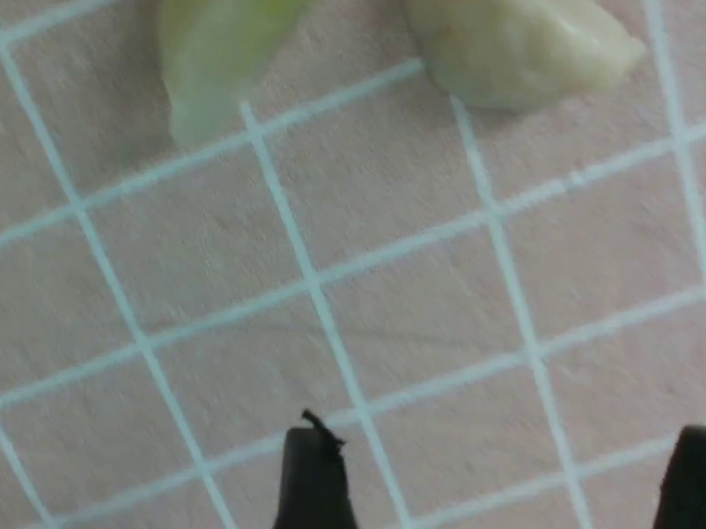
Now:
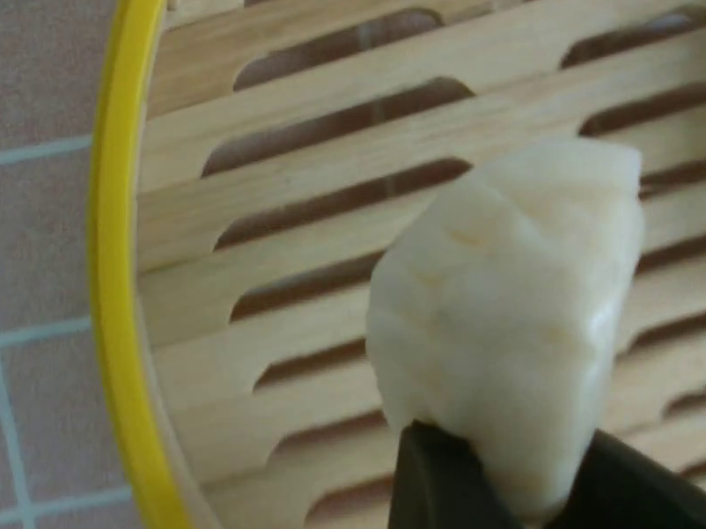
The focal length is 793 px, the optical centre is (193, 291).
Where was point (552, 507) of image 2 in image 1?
on the gripper
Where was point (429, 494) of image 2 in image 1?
on the gripper
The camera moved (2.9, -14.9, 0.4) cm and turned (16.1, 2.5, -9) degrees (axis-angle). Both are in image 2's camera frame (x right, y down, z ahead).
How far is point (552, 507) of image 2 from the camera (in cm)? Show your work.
Same point in image 1: it moves with the camera, so can't triangulate
Estimated depth ≈ 10.5 cm
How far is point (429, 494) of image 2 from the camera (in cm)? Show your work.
Same point in image 1: it moves with the camera, so can't triangulate
Estimated depth ≈ 9.6 cm
